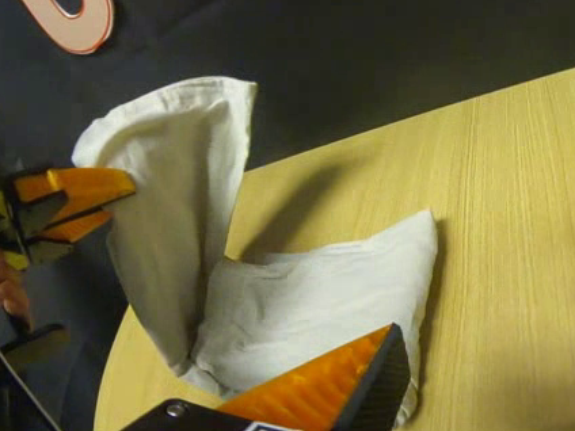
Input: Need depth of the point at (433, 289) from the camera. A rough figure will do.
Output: Around 0.39 meters.
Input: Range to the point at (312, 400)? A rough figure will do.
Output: The point at (312, 400) sits about 0.12 meters away.
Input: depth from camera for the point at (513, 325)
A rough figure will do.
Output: Its depth is about 0.30 meters.
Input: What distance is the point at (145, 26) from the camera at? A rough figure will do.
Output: Its depth is about 0.58 meters.
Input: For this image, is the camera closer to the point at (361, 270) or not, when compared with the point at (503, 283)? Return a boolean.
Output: false
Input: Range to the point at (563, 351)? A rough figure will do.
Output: Somewhere near 0.26 meters.
